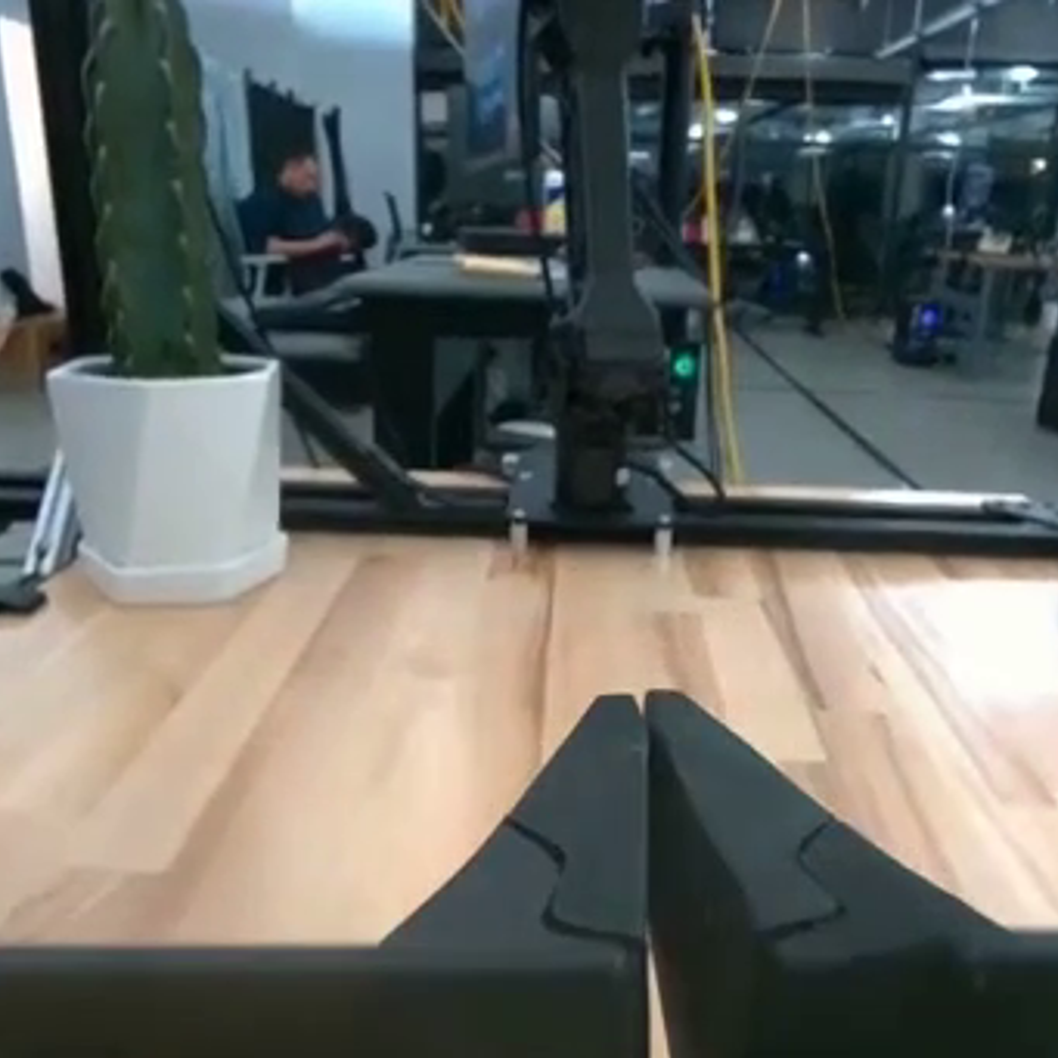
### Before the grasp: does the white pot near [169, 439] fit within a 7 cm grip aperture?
No

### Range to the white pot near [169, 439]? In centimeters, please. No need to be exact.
~58 cm

